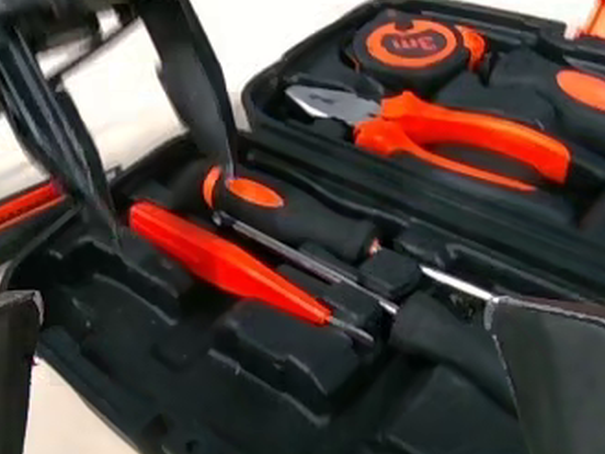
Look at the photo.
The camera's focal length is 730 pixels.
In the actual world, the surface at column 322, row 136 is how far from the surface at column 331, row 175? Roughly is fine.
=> Looks like 2 centimeters.
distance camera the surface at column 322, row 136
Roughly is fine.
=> Approximately 32 centimeters.
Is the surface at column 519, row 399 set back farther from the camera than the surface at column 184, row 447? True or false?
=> false
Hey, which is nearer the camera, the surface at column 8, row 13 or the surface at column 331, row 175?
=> The surface at column 8, row 13, it seems.
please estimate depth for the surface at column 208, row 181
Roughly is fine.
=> It's 32 centimeters away.
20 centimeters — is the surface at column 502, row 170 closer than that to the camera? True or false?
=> false
